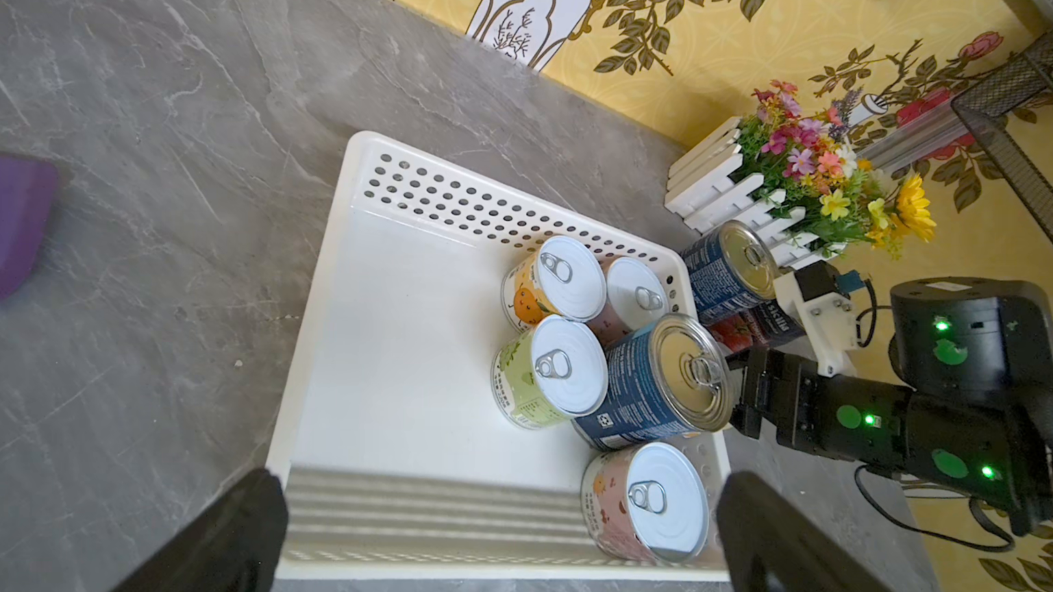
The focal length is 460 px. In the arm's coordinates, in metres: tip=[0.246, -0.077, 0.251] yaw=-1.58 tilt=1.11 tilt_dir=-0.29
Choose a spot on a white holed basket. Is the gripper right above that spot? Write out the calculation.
White holed basket: at (424, 490)
Where the gripper would land: (294, 532)
Gap right in the image ~ 0.083 m
Gap up in the image ~ 0.025 m
Image right, in the arm's axes = (cos(yaw), sin(yaw)) = (cos(-1.58), sin(-1.58)) = (-0.009, -1.000)
Image up, in the arm's axes = (-sin(yaw), cos(yaw)) = (1.000, -0.009)
Move = gap right * image right + gap up * image up = 0.083 * (-0.009, -1.000) + 0.025 * (1.000, -0.009) = (0.024, -0.083) m
Target = tip + move = (0.246, -0.077) + (0.024, -0.083) = (0.270, -0.160) m
Distance to move = sqrt(0.024**2 + (-0.083)**2) = 0.086 m
Lined up (within 0.02 m)? 0.086 >= 0.02, so no
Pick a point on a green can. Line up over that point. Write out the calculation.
Green can: at (547, 373)
Where the gripper would land: (294, 532)
Gap right in the image ~ 0.153 m
Gap up in the image ~ 0.097 m
Image right, in the arm's axes = (cos(yaw), sin(yaw)) = (cos(-1.58), sin(-1.58)) = (-0.009, -1.000)
Image up, in the arm's axes = (-sin(yaw), cos(yaw)) = (1.000, -0.009)
Move = gap right * image right + gap up * image up = 0.153 * (-0.009, -1.000) + 0.097 * (1.000, -0.009) = (0.096, -0.154) m
Target = tip + move = (0.246, -0.077) + (0.096, -0.154) = (0.342, -0.231) m
Distance to move = sqrt(0.096**2 + (-0.154)**2) = 0.181 m
Lined up before the move (within 0.02 m)? 0.181 >= 0.02, so no
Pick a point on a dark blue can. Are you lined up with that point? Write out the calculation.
Dark blue can: at (730, 261)
Where the gripper would land: (294, 532)
Gap right in the image ~ 0.350 m
Gap up in the image ~ 0.217 m
Image right, in the arm's axes = (cos(yaw), sin(yaw)) = (cos(-1.58), sin(-1.58)) = (-0.009, -1.000)
Image up, in the arm's axes = (-sin(yaw), cos(yaw)) = (1.000, -0.009)
Move = gap right * image right + gap up * image up = 0.350 * (-0.009, -1.000) + 0.217 * (1.000, -0.009) = (0.214, -0.352) m
Target = tip + move = (0.246, -0.077) + (0.214, -0.352) = (0.460, -0.429) m
Distance to move = sqrt(0.214**2 + (-0.352)**2) = 0.412 m
Lined up (within 0.02 m)? 0.412 >= 0.02, so no
